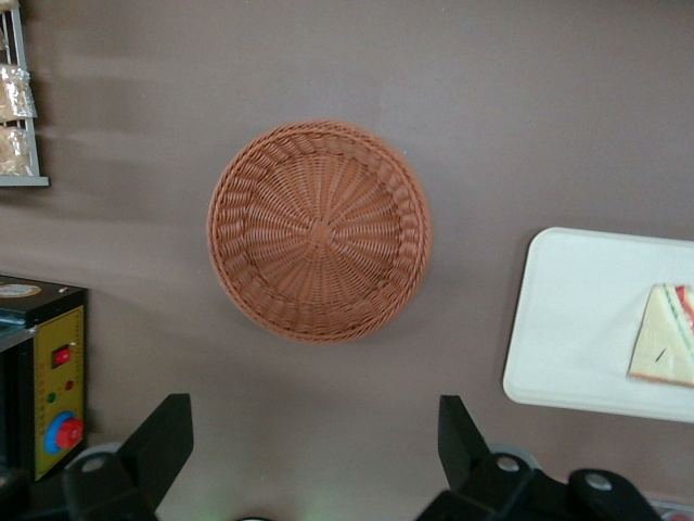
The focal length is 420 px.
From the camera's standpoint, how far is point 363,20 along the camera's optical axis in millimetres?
541

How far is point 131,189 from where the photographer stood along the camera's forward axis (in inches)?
23.68

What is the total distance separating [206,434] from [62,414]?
0.208m

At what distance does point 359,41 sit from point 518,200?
0.301m

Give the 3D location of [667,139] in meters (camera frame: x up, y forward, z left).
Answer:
(0.168, 0.553, -0.420)

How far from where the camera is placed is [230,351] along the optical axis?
0.646 meters

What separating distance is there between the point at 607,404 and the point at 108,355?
772 mm

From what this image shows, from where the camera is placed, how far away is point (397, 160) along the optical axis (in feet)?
1.701

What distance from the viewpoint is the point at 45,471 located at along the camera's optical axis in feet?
1.945

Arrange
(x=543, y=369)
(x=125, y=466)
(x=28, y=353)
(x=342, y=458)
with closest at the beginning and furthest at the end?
(x=125, y=466)
(x=28, y=353)
(x=543, y=369)
(x=342, y=458)

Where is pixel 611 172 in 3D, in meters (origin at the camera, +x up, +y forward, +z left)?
(0.127, 0.565, -0.353)

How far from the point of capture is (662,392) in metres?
0.623

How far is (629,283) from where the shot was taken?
59.2 cm

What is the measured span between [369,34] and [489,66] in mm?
163

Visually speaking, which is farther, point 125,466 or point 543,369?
point 543,369

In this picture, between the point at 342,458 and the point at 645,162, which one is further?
the point at 342,458

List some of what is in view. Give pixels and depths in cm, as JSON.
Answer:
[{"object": "sandwich", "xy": [664, 350], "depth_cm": 56.3}, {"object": "basket", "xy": [317, 230], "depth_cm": 58.7}, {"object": "tray", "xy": [575, 327], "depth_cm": 60.8}]

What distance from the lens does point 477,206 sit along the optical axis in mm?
583
